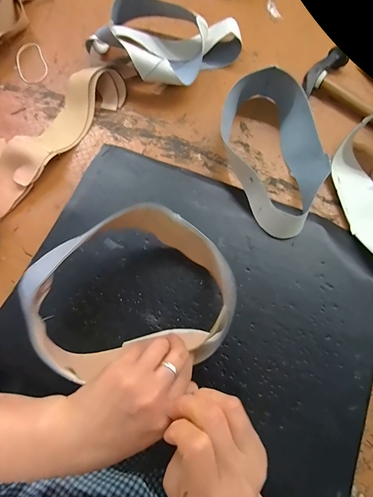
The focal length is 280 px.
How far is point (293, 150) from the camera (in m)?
0.381
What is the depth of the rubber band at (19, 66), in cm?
48.8
